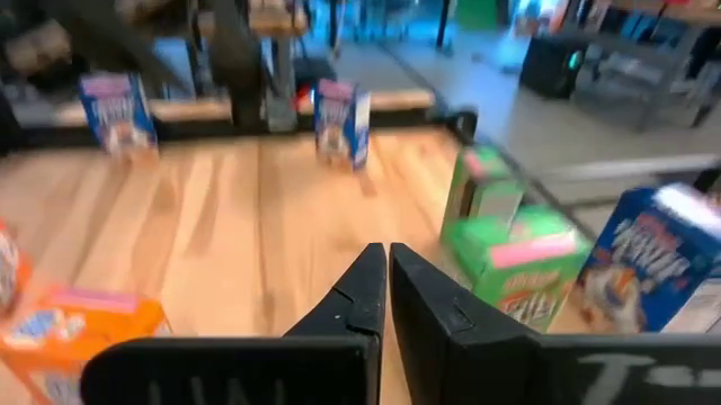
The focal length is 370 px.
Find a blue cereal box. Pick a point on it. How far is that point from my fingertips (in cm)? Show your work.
Where the fingertips would meet: pixel (392, 264), depth: about 10.9 cm
Blue cereal box: pixel (341, 102), depth: about 51.2 cm
Forward = object depth - fingertip depth = 51.2 - 10.9 = 40.3 cm
Right of the fingertips: about -3.0 cm
Down from the fingertips: about -15.5 cm
Total distance = sqrt(forward^2 + right^2 + down^2) = sqrt(40.3^2 + (-3.0)^2 + (-15.5)^2) = 43.3 cm
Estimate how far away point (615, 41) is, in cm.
305.9
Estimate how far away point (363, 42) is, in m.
4.849
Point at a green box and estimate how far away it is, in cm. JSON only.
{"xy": [522, 259], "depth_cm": 24.5}
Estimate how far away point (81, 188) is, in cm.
50.3
